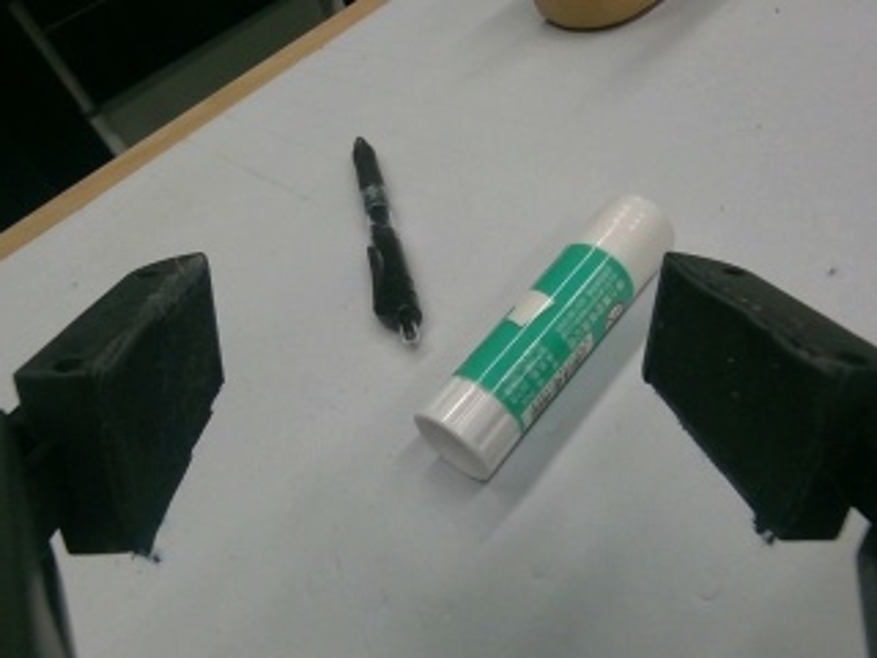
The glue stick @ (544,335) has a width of 2.5 cm.
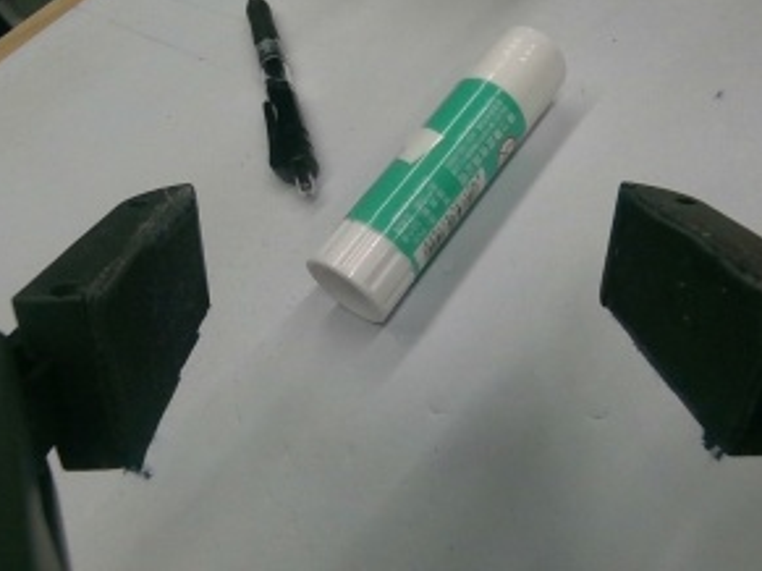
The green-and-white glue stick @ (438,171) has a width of 2.5 cm.
